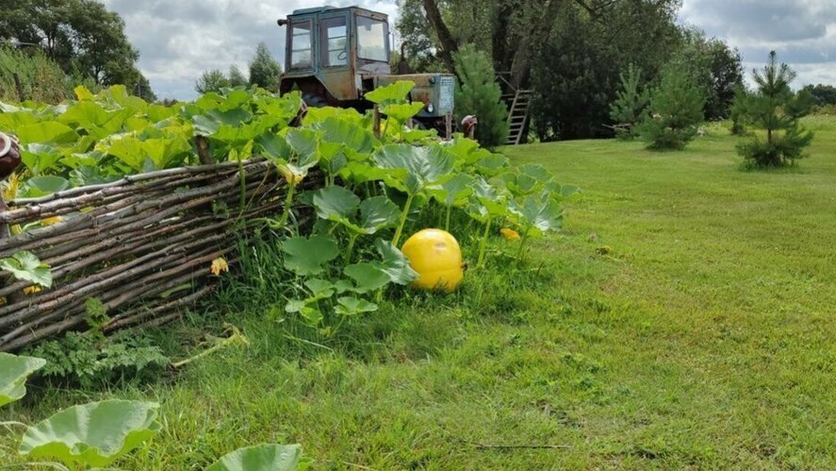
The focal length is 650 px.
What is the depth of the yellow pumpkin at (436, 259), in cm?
289.8
